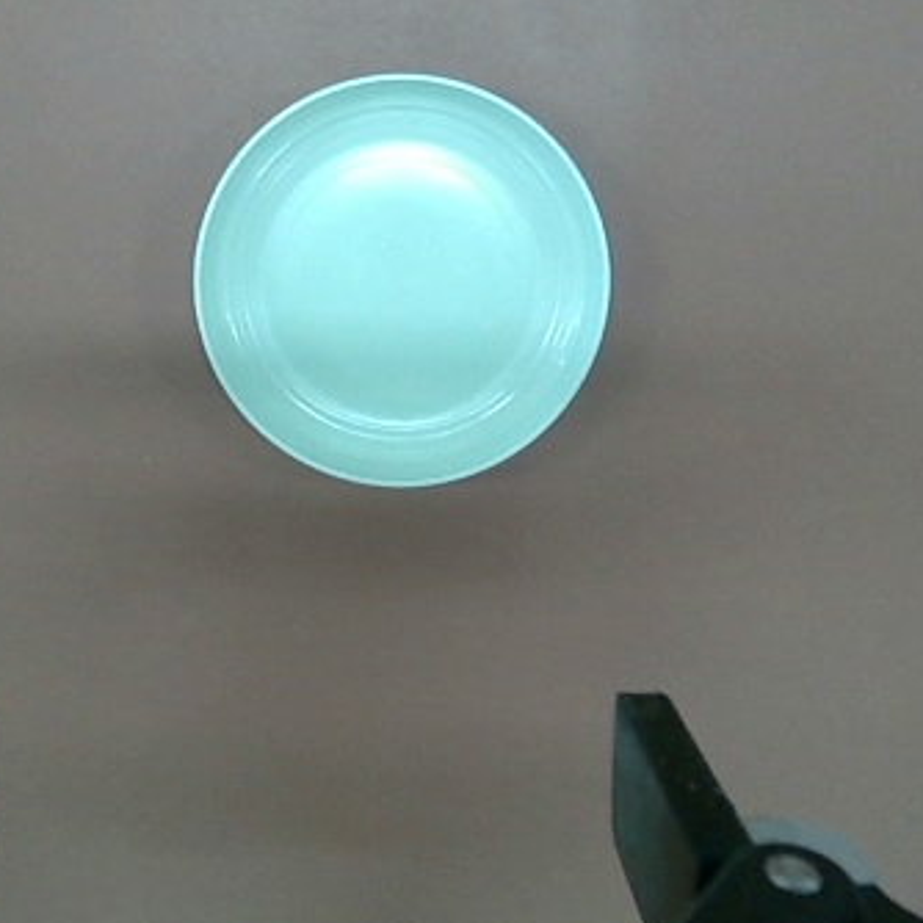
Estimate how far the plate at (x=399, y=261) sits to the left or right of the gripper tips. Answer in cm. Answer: Right: 2.5 cm
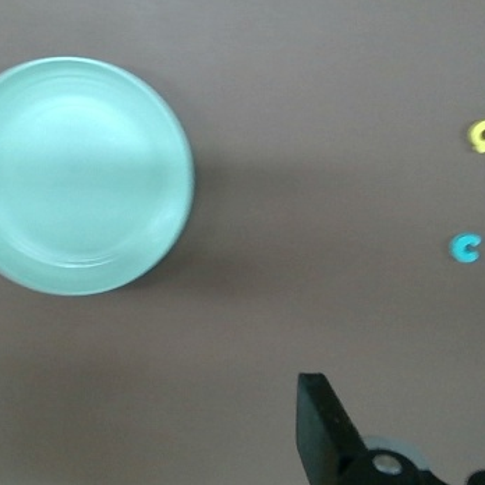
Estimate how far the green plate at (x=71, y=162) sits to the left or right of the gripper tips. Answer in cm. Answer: Left: 7.6 cm
